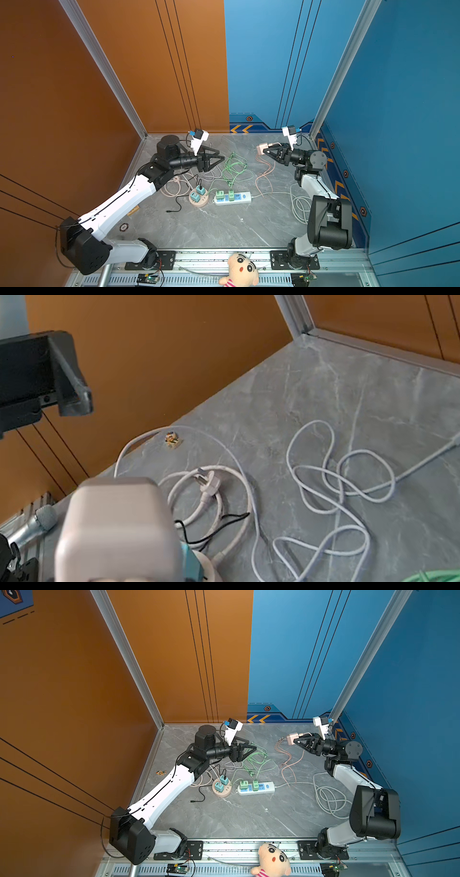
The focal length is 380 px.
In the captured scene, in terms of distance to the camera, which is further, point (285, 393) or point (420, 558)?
point (285, 393)

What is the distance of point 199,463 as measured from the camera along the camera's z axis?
0.729 metres

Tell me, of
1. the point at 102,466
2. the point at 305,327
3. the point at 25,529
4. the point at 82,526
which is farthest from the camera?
the point at 305,327

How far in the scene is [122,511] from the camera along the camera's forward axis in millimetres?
84

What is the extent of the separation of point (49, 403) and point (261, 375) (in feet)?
2.008

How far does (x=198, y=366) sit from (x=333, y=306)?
12.05 inches

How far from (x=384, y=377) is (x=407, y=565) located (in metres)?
0.323

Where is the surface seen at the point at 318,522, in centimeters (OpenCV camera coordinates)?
(9.9, 9.2, 54.6)

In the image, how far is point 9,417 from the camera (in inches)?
11.11

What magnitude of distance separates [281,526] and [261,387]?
345 millimetres

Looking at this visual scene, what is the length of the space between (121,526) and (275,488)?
1.780ft

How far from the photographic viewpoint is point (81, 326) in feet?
2.536

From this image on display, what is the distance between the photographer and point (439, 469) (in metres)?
0.540

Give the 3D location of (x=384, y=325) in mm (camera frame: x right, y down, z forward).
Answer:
(266, -196, 774)

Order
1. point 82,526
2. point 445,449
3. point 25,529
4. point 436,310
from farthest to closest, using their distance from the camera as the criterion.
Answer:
point 25,529
point 436,310
point 445,449
point 82,526

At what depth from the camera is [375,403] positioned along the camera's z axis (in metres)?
0.667

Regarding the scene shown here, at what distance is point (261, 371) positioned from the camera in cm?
88.6

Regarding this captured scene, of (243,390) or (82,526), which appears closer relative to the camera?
(82,526)

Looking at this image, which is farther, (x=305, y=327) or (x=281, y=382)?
(x=305, y=327)

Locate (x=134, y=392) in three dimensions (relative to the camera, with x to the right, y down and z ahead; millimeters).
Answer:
(-225, -102, 878)

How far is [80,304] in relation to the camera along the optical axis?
0.756 metres

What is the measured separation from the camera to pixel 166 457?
79.0 centimetres

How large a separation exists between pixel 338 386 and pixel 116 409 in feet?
1.528
